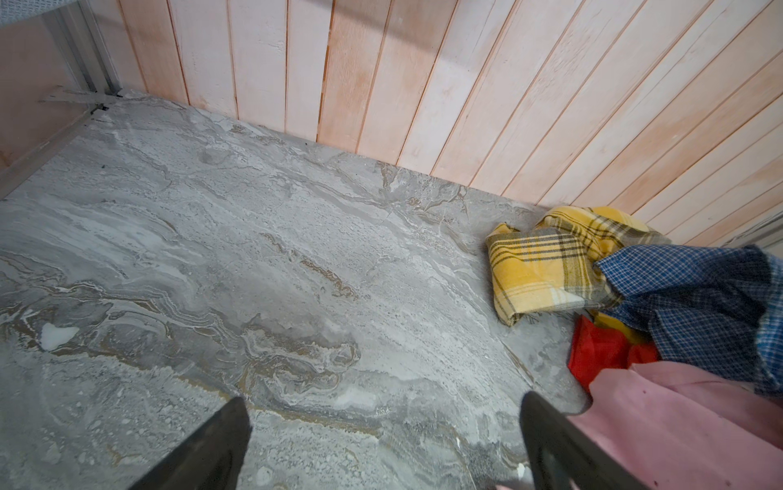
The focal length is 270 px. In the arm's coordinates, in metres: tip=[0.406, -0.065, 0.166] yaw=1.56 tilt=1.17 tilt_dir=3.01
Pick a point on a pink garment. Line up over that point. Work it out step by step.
Pink garment: pixel (689, 431)
Spot straight below the gripper: (325, 455)
Gap right in the image ≈ 0.271 m
Gap up in the image ≈ 0.013 m
Image right, in the arm's axes = (cos(yaw), sin(yaw)) = (cos(1.56), sin(1.56)) = (0.011, 1.000)
Image up, in the arm's axes = (-sin(yaw), cos(yaw)) = (-1.000, 0.011)
Move = gap right * image right + gap up * image up = 0.271 * (0.011, 1.000) + 0.013 * (-1.000, 0.011) = (-0.010, 0.271) m
New position = tip + move = (0.406, -0.065) + (-0.010, 0.271) = (0.396, 0.206) m
Distance to move = sqrt((-0.010)^2 + 0.271^2) = 0.271 m
Lined up before the move (within 0.02 m)? 0.271 >= 0.02, so no
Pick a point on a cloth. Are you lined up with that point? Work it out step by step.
Cloth: pixel (545, 274)
Spot straight below the gripper: (325, 455)
Gap right in the image ≈ 0.225 m
Gap up in the image ≈ 0.160 m
Image right, in the arm's axes = (cos(yaw), sin(yaw)) = (cos(1.56), sin(1.56)) = (0.011, 1.000)
Image up, in the arm's axes = (-sin(yaw), cos(yaw)) = (-1.000, 0.011)
Move = gap right * image right + gap up * image up = 0.225 * (0.011, 1.000) + 0.160 * (-1.000, 0.011) = (-0.158, 0.227) m
New position = tip + move = (0.406, -0.065) + (-0.158, 0.227) = (0.248, 0.162) m
Distance to move = sqrt((-0.158)^2 + 0.227^2) = 0.277 m
Lined up (within 0.02 m)? 0.277 >= 0.02, so no
